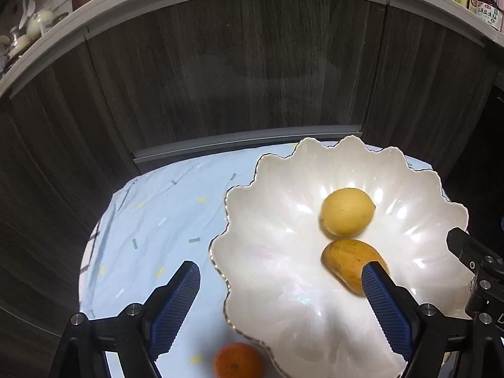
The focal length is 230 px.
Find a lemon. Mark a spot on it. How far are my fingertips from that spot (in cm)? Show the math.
Where the fingertips would meet: pixel (279, 261), depth ≈ 13.1 cm
Lemon: pixel (347, 212), depth ≈ 23.4 cm
Ahead = object depth − fingertip depth = 23.4 − 13.1 = 10.3 cm
Right of the fingertips ≈ 7.2 cm
Down from the fingertips ≈ -2.5 cm
Total distance = √(ahead² + right² + down²) = √(10.3² + 7.2² + (-2.5)²) = 12.8 cm
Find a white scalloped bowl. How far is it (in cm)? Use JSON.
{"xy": [318, 332], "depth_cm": 19.3}
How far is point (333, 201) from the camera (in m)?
0.242
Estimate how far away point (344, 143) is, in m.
0.285
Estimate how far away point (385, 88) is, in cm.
43.3
